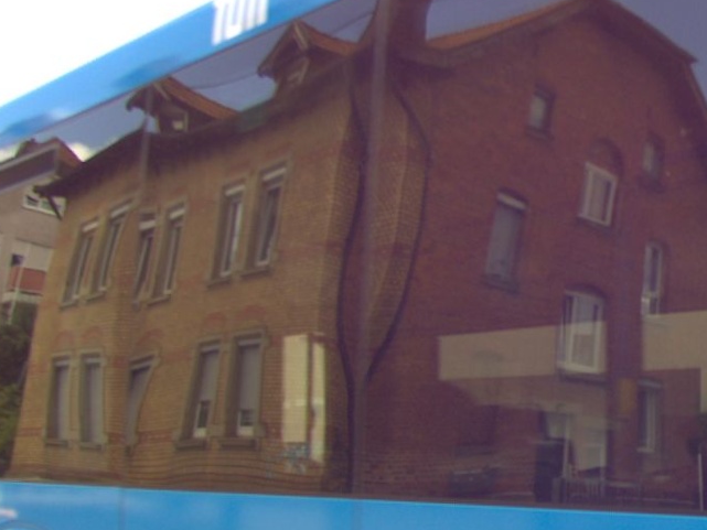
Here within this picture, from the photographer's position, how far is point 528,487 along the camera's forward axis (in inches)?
174

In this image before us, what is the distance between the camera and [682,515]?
3.70 meters

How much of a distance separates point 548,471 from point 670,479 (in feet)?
2.10

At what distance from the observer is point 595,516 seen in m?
4.15

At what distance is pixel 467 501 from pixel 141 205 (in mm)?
1701

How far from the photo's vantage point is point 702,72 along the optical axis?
205 centimetres

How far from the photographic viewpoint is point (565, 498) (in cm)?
427

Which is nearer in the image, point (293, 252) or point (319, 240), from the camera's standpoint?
point (319, 240)

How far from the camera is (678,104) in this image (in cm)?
204

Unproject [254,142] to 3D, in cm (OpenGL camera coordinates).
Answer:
(-26, 33, -331)

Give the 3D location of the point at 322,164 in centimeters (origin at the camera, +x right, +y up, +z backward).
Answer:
(-7, 25, -301)

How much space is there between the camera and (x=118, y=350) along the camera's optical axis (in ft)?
13.8

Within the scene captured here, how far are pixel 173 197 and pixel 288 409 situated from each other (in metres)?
1.58

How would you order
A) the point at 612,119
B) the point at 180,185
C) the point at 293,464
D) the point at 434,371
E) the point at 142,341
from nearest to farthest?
the point at 612,119, the point at 293,464, the point at 434,371, the point at 142,341, the point at 180,185

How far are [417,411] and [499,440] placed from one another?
1087 millimetres

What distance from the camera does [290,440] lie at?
127 inches

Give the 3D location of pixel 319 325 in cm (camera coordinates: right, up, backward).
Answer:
(-8, -15, -286)

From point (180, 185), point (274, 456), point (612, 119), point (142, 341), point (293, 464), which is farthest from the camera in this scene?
point (180, 185)

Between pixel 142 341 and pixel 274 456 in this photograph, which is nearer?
pixel 274 456

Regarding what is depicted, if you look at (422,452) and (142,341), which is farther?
(142,341)

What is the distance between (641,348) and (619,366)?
0.08 metres

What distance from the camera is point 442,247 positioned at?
11.9 ft

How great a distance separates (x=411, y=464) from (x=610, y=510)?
107 centimetres
